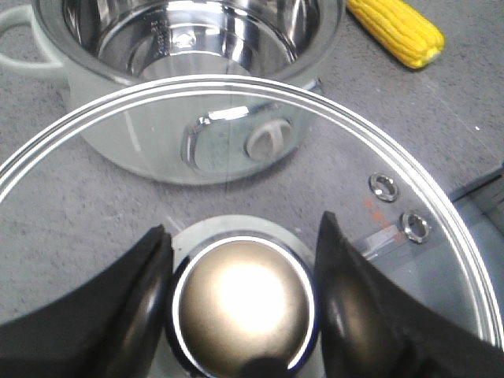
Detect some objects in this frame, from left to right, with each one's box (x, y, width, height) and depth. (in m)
1. metal cooking pot: [0, 0, 344, 183], 0.278 m
2. yellow corn cob: [346, 0, 99, 69], 0.458 m

